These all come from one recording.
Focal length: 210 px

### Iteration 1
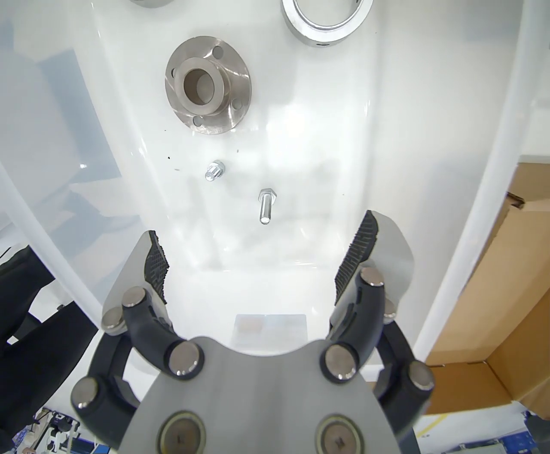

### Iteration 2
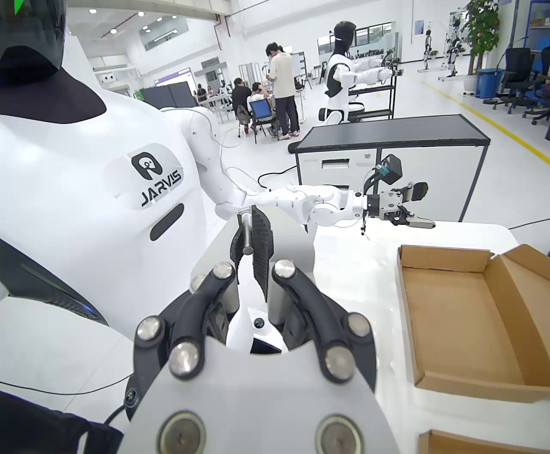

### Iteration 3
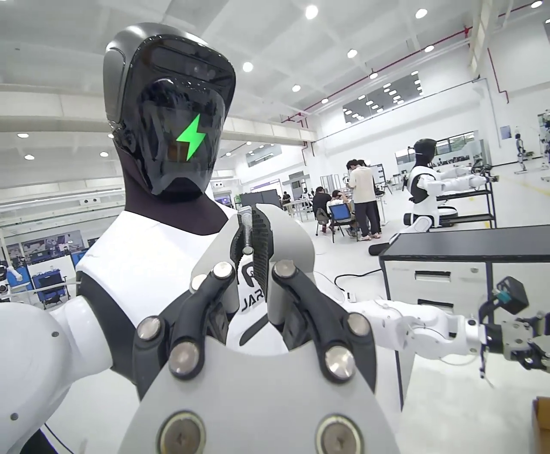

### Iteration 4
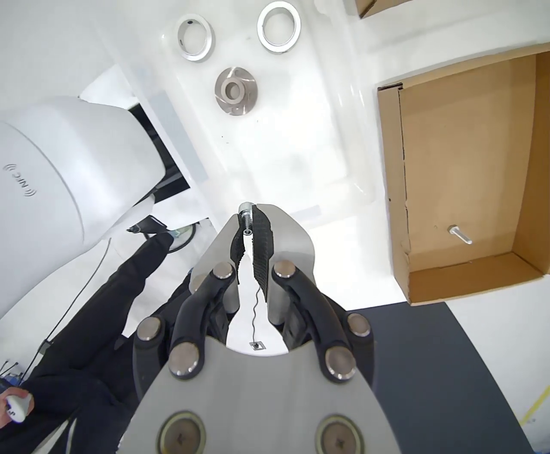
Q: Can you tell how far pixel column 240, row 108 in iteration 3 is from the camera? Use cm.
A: 519.4 cm
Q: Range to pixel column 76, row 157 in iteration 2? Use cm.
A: 20.2 cm
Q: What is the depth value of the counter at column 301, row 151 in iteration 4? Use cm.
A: 29.7 cm
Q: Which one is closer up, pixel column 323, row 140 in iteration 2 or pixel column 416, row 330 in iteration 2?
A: Pixel column 416, row 330 in iteration 2
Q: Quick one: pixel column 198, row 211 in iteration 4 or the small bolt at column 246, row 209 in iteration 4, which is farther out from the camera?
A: Pixel column 198, row 211 in iteration 4
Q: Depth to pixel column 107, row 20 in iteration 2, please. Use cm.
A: 401.9 cm
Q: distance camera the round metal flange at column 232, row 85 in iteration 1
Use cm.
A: 12.9 cm
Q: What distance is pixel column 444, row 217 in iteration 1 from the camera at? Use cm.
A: 17.0 cm
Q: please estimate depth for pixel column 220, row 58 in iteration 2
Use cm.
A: 519.4 cm
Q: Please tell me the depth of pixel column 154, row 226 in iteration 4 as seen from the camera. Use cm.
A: 87.4 cm
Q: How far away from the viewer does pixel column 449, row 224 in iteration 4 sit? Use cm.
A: 31.0 cm
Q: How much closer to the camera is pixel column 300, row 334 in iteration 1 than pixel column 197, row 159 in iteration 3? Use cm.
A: 14.8 cm
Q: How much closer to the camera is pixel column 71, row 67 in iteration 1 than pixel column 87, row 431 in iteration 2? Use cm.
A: 55.2 cm
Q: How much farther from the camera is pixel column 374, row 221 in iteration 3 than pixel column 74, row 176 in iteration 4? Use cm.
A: 307.9 cm
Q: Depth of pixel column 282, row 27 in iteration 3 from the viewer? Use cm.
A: 323.8 cm
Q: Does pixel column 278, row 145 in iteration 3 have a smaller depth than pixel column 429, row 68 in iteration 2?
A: No
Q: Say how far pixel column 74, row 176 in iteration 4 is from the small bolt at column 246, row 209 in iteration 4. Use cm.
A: 25.6 cm
